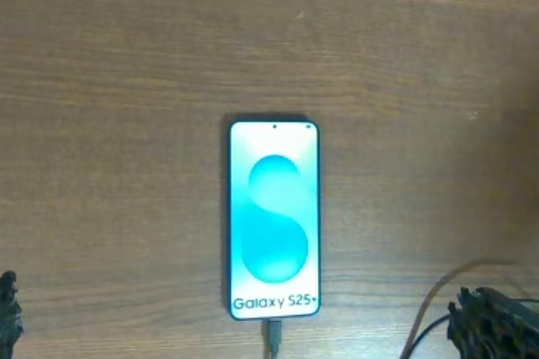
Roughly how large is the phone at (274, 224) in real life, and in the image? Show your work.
True size ≈ 15.7 cm
Opposite edges: (274, 121), (274, 317)
Apparent size = 317 - 121 = 196 px
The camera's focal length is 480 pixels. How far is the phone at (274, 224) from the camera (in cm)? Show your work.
Depth = focal length × true size / apparent size = 480 × 15.7 / 196 = 38.4 cm
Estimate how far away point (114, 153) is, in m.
0.37
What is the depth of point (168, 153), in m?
0.38
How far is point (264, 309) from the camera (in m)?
0.38
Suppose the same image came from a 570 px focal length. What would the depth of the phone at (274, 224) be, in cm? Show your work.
Depth = focal length × true size / apparent size = 570 × 15.7 / 196 = 45.7 cm
